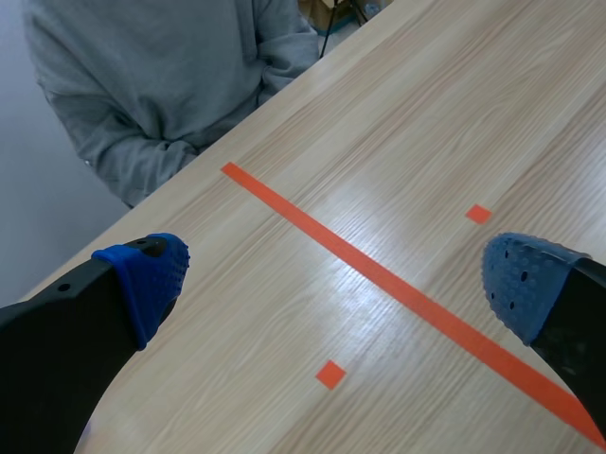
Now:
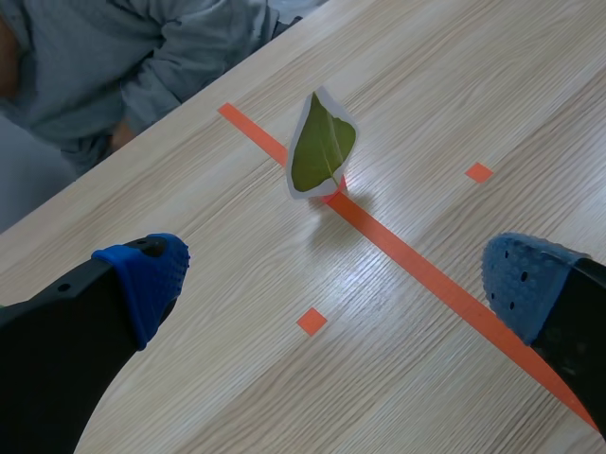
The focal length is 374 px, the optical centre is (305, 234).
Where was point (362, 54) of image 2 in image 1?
[354, 108]
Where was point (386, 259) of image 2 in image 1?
[398, 306]
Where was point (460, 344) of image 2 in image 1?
[482, 388]
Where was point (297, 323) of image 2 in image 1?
[316, 377]
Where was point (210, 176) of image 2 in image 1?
[218, 234]
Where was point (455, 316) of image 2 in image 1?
[474, 359]
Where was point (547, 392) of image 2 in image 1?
[575, 431]
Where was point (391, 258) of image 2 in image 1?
[403, 304]
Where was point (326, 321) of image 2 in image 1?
[345, 373]
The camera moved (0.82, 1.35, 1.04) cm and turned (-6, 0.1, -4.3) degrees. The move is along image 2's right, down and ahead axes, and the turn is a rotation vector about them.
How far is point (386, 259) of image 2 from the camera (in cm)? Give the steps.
In image 1: (398, 306)
Lens distortion: small
Corrected for the turn = (398, 306) rotated by (6, -0.1, 4.3) degrees = (392, 273)
Parallax in y = 273 - 259 = 14 px
Pixels from centre = 273 - 234 = 39 px
Depth = (focal length * move down - pixels from centre * move ahead) / parallax = (374 * 1.35 - 39 * 1.04) / 14 = (504.9 - 40.56) / 14 = 464.34 / 14 = 33.2 cm
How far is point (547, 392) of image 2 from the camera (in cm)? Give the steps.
In image 1: (575, 431)
Lens distortion: small
Corrected for the turn = (575, 431) rotated by (6, -0.1, 4.3) degrees = (547, 401)
Parallax in y = 401 - 392 = 9 px, too small to triangulate
Depth by eye ~ 25.3 cm
